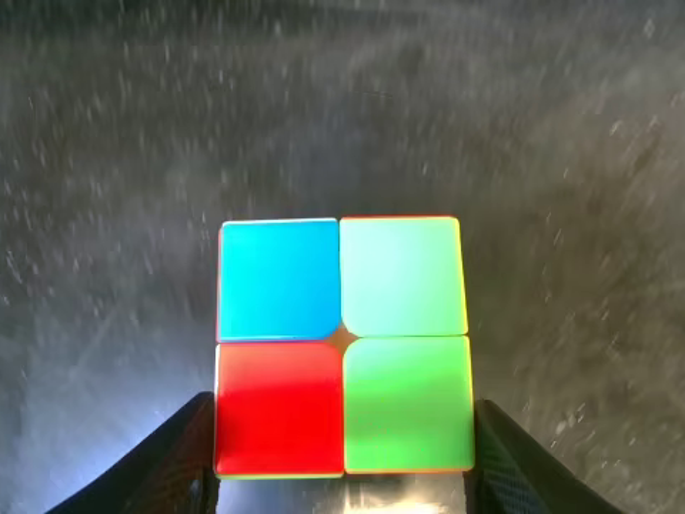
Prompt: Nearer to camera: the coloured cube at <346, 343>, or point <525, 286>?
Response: The coloured cube at <346, 343>.

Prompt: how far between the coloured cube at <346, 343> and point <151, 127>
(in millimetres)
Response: 134 millimeters.

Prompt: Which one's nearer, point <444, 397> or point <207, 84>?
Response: Point <444, 397>.

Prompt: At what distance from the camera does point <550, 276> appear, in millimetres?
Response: 171 millimeters.

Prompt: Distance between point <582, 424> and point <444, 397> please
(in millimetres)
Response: 105 millimeters.

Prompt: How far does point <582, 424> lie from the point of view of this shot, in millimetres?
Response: 161 millimeters.

